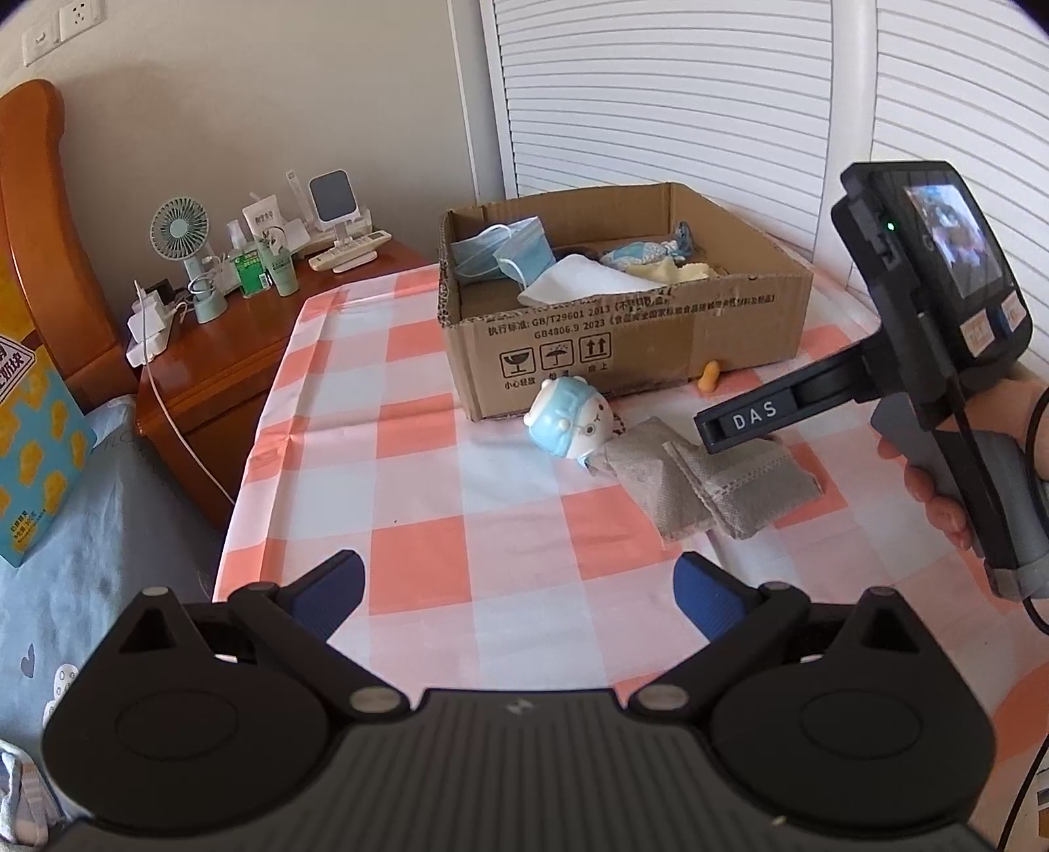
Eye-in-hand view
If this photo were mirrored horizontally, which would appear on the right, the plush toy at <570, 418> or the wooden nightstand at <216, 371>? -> the wooden nightstand
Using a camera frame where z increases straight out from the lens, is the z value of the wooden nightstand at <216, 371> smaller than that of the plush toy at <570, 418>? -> no
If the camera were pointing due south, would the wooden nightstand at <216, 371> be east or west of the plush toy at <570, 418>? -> east
